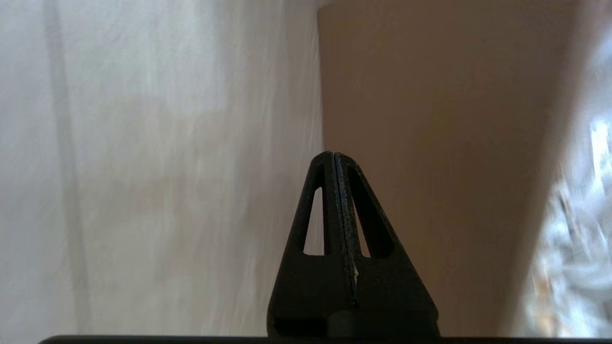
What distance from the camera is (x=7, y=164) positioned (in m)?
0.130

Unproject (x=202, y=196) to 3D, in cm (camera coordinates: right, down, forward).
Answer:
(-5.8, 1.1, 17.5)

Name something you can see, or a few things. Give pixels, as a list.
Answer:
- brown cardboard (430,119)

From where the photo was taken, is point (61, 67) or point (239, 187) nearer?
point (61, 67)

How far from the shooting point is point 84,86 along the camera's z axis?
0.134m

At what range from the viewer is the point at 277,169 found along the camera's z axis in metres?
0.191

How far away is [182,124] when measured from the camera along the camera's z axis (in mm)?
158

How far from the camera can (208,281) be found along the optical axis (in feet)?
0.637

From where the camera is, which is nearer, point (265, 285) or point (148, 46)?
point (148, 46)

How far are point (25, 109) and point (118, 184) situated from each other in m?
0.047

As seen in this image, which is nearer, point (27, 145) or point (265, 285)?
point (27, 145)

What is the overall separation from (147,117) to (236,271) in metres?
0.110

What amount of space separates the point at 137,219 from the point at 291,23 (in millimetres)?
134

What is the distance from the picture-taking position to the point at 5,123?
12.6 cm

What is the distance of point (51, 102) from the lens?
13.1 centimetres

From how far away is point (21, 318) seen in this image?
0.497 ft

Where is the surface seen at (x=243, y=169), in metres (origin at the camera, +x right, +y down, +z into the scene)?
(-0.037, -0.004, 0.181)

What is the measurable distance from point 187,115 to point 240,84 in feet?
0.105
